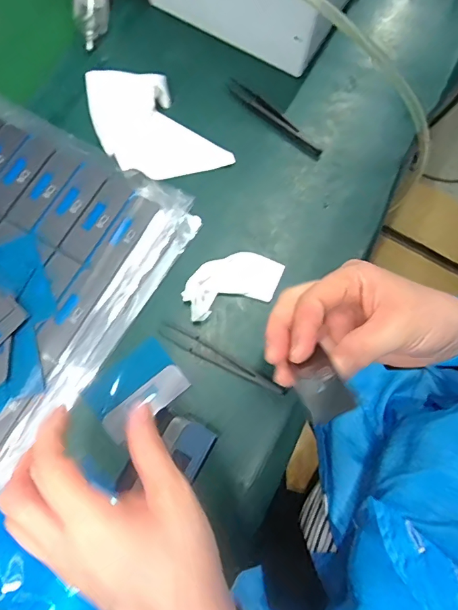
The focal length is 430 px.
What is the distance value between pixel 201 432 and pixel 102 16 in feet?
1.280

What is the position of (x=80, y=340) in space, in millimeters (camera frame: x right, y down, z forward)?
(-114, 27, 334)

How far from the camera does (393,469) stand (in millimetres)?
302

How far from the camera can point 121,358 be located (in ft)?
1.132

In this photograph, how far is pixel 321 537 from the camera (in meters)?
0.432

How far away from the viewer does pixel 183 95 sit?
39.3 cm

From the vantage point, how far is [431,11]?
16.56 inches

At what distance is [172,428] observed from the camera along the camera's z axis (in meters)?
0.313

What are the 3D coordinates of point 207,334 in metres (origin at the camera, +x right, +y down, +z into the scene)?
(-0.018, 0.024, 0.359)

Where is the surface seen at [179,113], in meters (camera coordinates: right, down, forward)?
(-0.045, -0.178, 0.391)

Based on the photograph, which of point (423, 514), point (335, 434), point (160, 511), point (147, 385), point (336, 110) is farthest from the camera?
point (335, 434)

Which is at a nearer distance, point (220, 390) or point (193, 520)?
point (193, 520)

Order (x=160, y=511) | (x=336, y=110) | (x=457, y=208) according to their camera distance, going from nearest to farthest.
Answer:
1. (x=160, y=511)
2. (x=336, y=110)
3. (x=457, y=208)

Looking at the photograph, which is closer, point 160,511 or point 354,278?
point 160,511

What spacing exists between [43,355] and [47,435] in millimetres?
112

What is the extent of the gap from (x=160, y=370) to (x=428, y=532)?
0.209 metres

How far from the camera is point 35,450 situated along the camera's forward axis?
227 mm

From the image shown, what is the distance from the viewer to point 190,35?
41.3 cm

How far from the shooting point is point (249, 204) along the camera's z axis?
379 mm

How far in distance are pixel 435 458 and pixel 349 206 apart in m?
0.216

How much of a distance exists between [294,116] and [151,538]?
358 millimetres

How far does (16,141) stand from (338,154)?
286 mm
